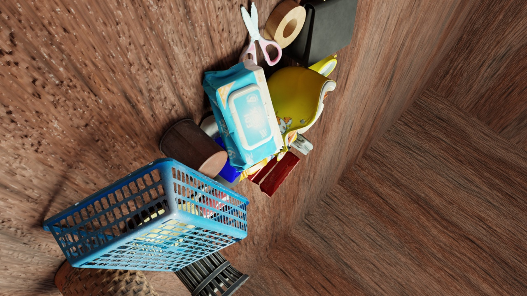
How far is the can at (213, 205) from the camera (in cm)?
107.8
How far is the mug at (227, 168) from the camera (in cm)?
91.3
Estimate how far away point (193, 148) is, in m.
0.704
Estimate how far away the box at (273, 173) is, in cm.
119.7
